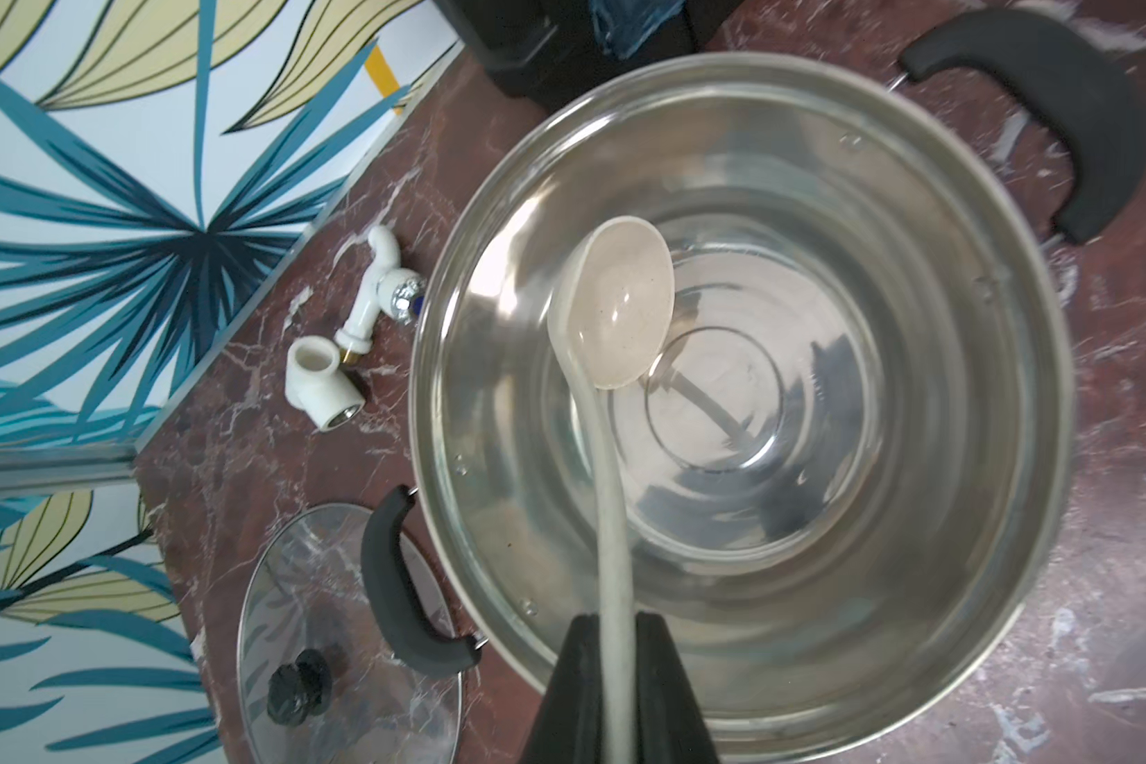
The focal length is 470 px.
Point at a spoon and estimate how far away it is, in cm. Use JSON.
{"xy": [609, 316], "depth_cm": 26.0}
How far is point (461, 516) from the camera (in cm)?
22.8
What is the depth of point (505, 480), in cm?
25.2
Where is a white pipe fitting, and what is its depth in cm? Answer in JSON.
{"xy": [318, 388], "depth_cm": 36.2}
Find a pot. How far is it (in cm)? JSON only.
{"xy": [845, 423], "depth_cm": 26.8}
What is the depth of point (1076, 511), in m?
0.233
